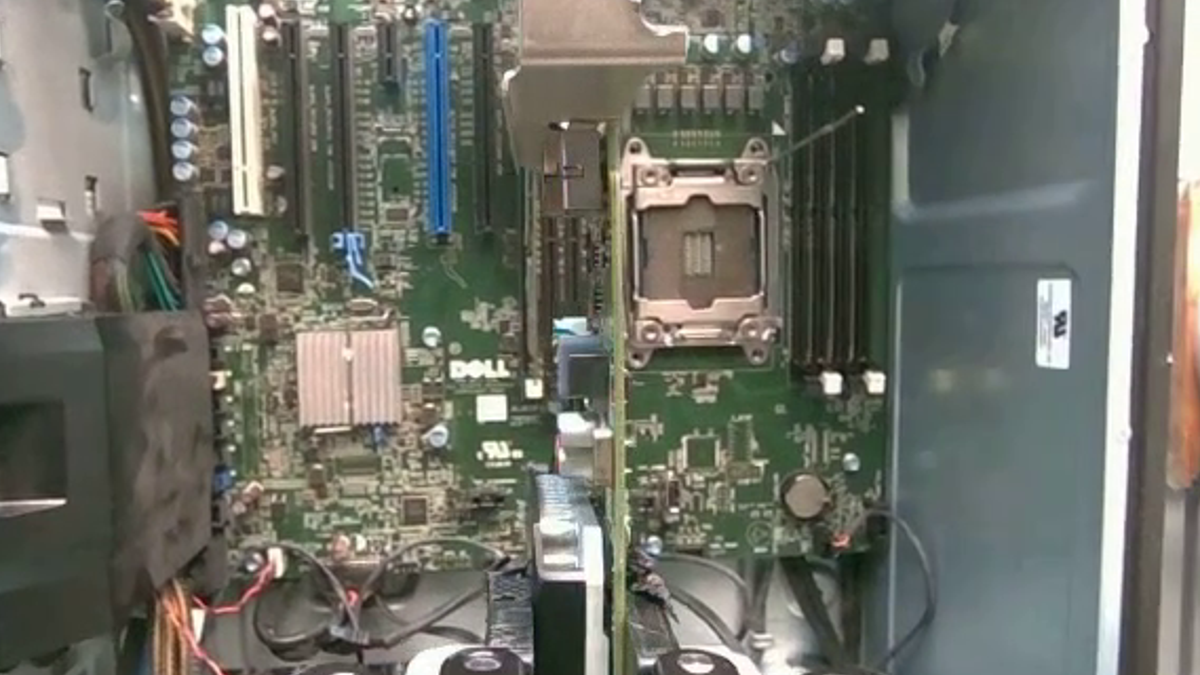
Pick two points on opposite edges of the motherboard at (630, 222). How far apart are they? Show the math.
Actual span ~ 30.5 cm
Endpoints: (203, 238), (883, 214)
Span in the image = sqrt((883 - 203)**2 + (238 - 214)**2) = 680 px
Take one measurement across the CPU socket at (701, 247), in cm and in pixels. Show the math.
Actual span ~ 8.4 cm
Endpoints: (699, 159), (705, 346)
Span in the image = sqrt((705 - 699)**2 + (346 - 159)**2) = 187 px
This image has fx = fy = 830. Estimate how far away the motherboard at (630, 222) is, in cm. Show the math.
Distance from the camera = focal length * actual span / span in the image = 830 * 30.5 / 680 = 37.2 cm
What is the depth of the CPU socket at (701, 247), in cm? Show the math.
Distance from the camera = focal length * actual span / span in the image = 830 * 8.4 / 187 = 37.3 cm
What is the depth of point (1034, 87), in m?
0.28
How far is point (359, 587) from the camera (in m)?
0.37
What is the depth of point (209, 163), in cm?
35.7
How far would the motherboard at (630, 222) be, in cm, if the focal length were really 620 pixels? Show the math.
Distance from the camera = focal length * actual span / span in the image = 620 * 30.5 / 680 = 27.8 cm
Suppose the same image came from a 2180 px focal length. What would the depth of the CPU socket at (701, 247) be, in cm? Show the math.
Distance from the camera = focal length * actual span / span in the image = 2180 * 8.4 / 187 = 97.9 cm
